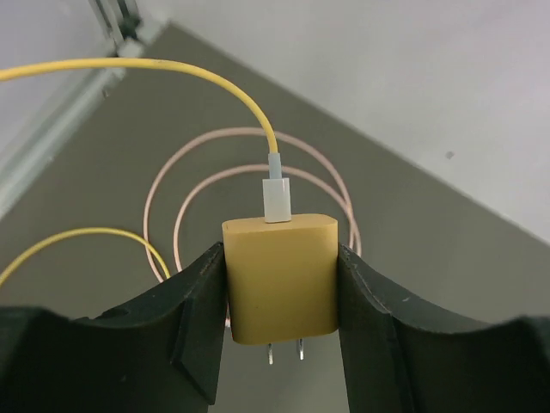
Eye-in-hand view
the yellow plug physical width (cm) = 3.8
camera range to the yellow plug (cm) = 11.6
